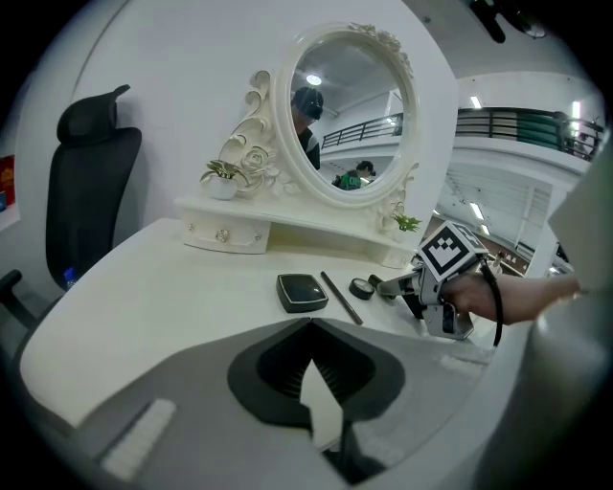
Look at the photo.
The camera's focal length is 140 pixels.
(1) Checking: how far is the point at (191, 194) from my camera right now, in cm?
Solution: Approx. 24.0 centimeters
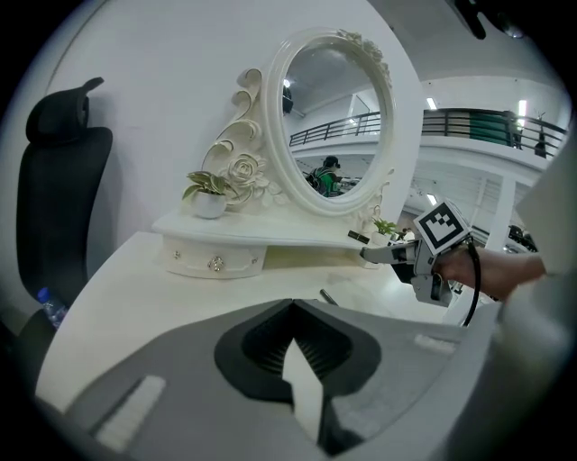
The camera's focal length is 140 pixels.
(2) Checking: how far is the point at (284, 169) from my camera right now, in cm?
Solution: Approx. 29.8 centimeters
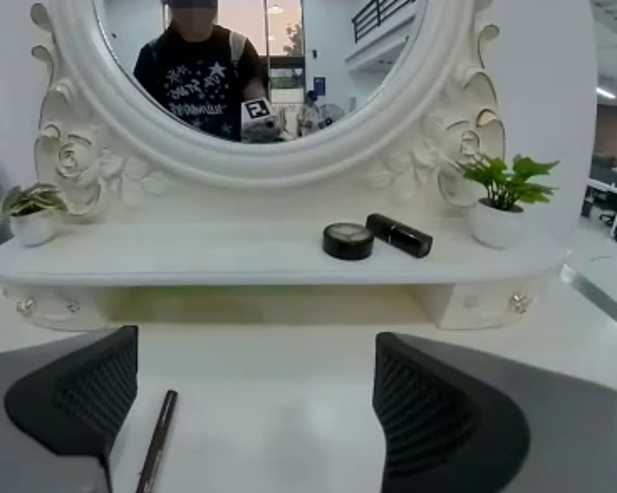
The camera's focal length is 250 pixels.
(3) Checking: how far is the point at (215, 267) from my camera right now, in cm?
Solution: Approx. 21.6 centimeters
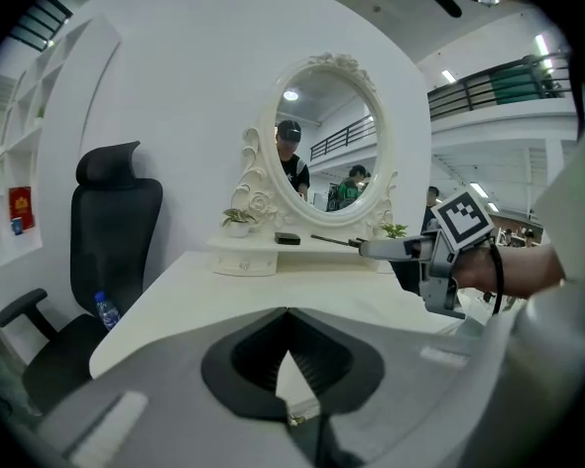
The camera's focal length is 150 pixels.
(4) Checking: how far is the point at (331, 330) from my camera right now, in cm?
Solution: Approx. 7.2 centimeters
